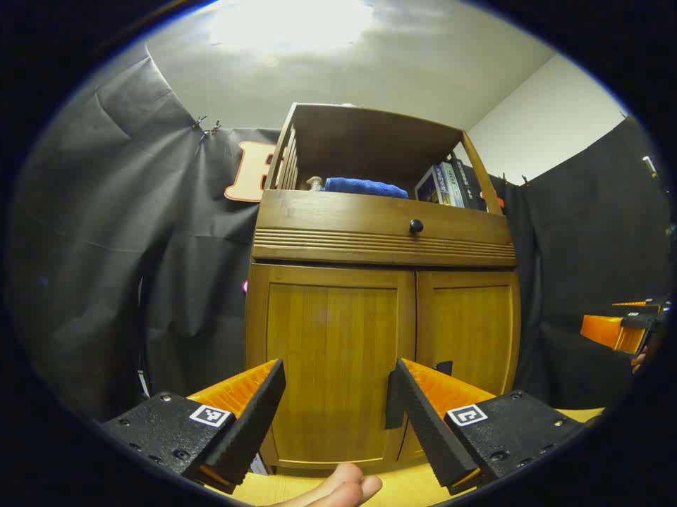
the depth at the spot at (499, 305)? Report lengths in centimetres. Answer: around 37.3 centimetres
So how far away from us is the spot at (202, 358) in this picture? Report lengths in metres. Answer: around 0.565 metres
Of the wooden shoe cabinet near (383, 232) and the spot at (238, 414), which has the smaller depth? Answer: the spot at (238, 414)
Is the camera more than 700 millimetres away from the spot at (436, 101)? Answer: yes
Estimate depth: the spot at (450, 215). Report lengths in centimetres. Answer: around 41.0 centimetres
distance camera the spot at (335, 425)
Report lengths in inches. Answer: around 10.7 inches
